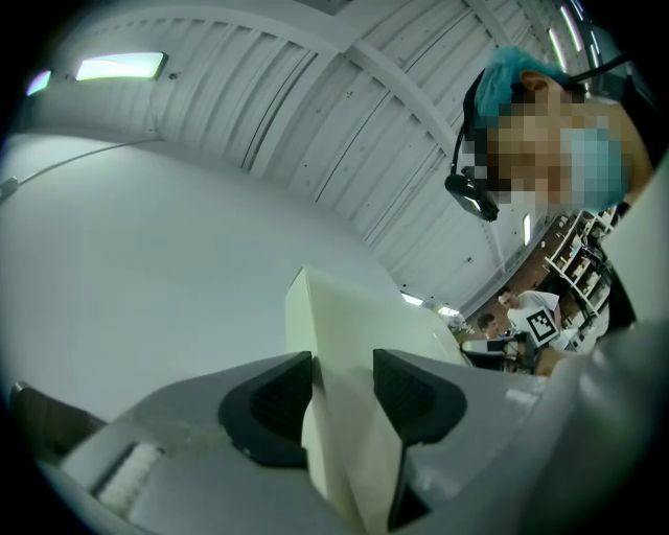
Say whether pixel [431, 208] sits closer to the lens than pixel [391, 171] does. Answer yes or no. no
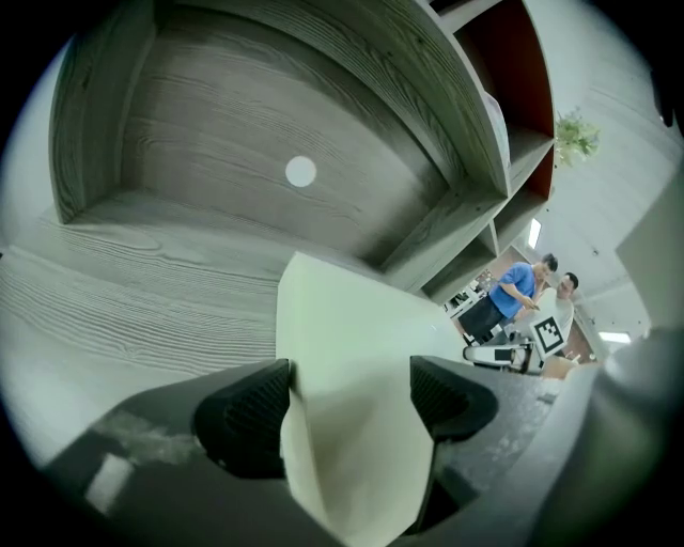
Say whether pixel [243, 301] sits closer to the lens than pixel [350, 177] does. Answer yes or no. yes
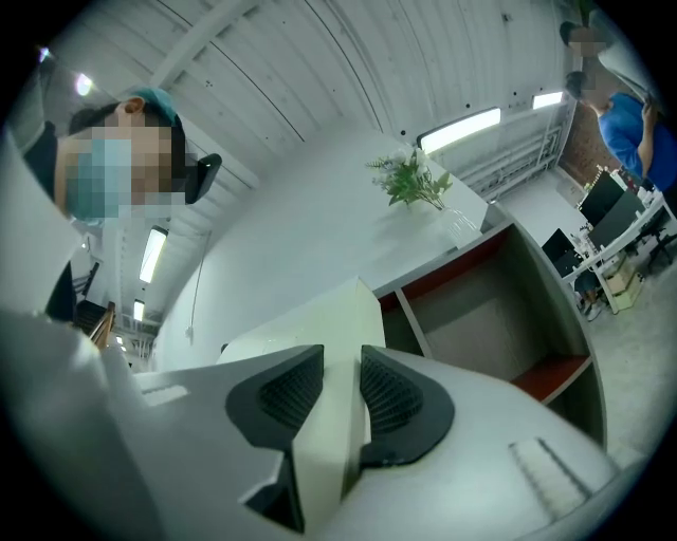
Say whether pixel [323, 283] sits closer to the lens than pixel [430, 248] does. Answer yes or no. no
